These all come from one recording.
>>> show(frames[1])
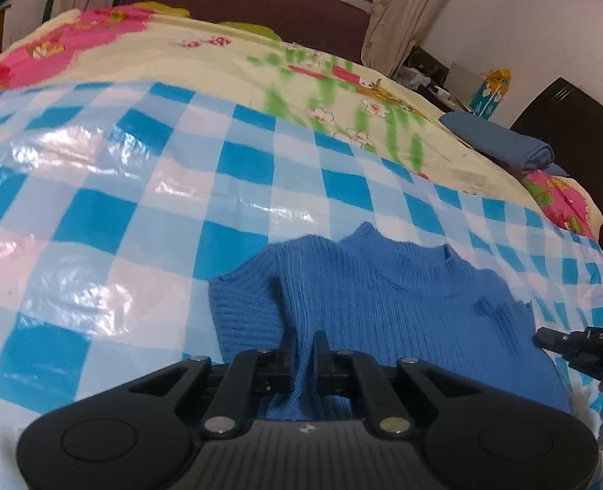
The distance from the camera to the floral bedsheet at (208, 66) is 38.4 centimeters.
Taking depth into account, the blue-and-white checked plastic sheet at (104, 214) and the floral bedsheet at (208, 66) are 32.3 centimeters apart.
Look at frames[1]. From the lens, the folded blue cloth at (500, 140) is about 68.4 centimeters away.
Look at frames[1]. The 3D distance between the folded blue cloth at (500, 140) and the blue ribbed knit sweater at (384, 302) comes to 77.8 centimeters.
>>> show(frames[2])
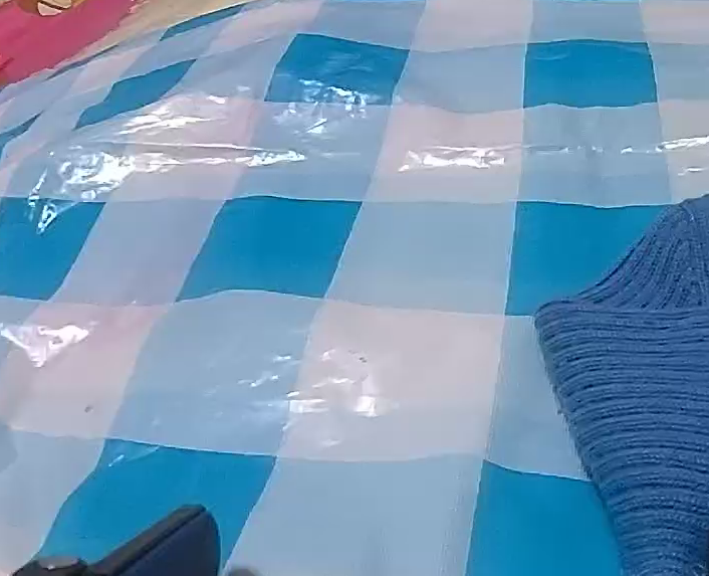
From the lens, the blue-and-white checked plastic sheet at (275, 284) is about 24.1 centimeters away.
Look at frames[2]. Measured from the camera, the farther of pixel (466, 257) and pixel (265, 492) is pixel (466, 257).
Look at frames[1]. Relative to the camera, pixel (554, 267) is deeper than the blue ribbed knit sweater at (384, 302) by 22.0 centimeters.
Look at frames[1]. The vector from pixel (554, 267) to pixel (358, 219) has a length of 47.5 centimeters.
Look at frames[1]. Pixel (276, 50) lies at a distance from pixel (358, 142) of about 49.9 centimeters.
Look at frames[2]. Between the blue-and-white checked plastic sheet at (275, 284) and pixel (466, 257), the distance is 6.1 centimeters.
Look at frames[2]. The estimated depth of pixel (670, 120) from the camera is 25.9 centimeters.
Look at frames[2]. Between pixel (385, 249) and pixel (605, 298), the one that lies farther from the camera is pixel (385, 249).
